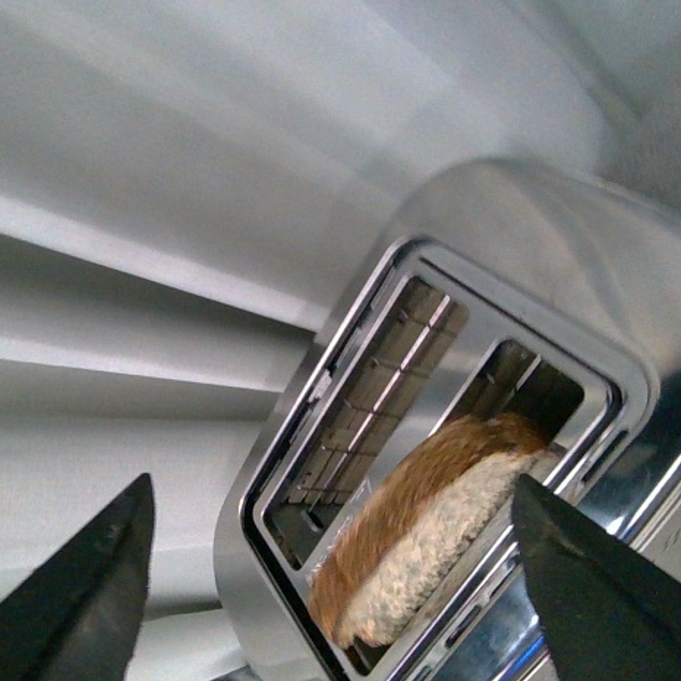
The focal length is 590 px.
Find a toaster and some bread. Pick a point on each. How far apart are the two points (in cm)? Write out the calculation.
Toaster: pixel (529, 292), depth ≈ 20.3 cm
Bread: pixel (422, 519), depth ≈ 21.0 cm
Gap across the image ≈ 8.9 cm
Depth gap = 21.0 − 20.3 = 0.7 cm
Straight-line distance = √(gap across the image² + depth gap²) = √(8.9² + 0.7²) = 8.9 cm
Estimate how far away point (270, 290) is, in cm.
34.0
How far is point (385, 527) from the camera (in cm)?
22.0
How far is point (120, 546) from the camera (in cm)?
8.0
